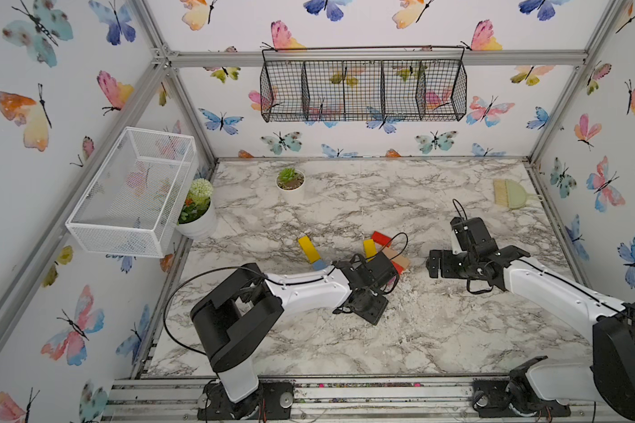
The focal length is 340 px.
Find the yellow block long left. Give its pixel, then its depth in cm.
(313, 256), 98.3 cm
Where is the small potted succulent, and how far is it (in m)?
(290, 181), 1.058 m
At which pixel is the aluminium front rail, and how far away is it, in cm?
(445, 397), 76.3 cm
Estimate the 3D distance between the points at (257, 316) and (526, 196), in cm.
97.3
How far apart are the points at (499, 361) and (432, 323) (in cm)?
17.2
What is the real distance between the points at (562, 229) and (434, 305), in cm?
54.0
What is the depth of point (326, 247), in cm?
100.7
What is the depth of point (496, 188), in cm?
114.5
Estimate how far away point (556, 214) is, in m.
1.14
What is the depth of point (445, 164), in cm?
122.3
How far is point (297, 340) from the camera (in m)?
0.84
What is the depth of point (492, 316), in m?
0.88
